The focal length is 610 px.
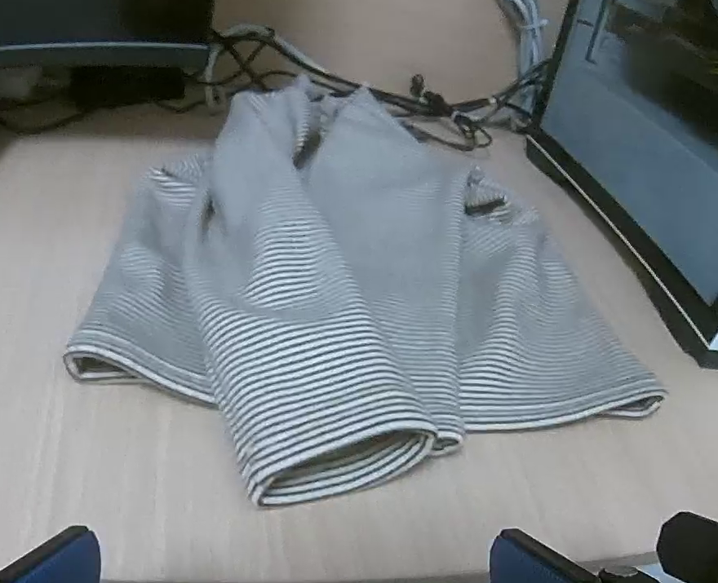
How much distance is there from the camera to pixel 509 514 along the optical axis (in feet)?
0.85

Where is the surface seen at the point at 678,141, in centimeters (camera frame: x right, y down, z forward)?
(25.4, -12.6, 42.7)

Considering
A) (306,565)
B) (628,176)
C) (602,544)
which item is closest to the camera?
(306,565)

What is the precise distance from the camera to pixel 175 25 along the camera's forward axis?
0.39 m

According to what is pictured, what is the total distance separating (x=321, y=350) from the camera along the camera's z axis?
0.836 ft

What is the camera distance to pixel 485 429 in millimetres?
294

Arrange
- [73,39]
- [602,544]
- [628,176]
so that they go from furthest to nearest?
[628,176], [73,39], [602,544]

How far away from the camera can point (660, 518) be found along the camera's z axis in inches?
10.81

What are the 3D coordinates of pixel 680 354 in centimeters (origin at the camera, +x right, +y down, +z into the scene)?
(24.0, 3.8, 40.5)

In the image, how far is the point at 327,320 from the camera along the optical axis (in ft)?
0.88

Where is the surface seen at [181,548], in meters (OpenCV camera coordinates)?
(-0.067, 0.097, 0.209)

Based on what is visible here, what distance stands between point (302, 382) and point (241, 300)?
6.3 cm

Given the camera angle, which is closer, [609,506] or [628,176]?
[609,506]

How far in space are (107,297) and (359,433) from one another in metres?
0.15

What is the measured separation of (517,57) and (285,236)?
19.44 inches

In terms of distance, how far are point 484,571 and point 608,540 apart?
0.07 metres

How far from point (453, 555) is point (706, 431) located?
0.22m

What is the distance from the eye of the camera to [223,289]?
293 millimetres

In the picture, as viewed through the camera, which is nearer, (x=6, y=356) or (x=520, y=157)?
(x=6, y=356)

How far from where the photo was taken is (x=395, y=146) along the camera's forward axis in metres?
0.47

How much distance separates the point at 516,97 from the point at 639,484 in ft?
1.68

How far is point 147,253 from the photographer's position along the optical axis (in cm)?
32.5

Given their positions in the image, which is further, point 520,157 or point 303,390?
point 520,157
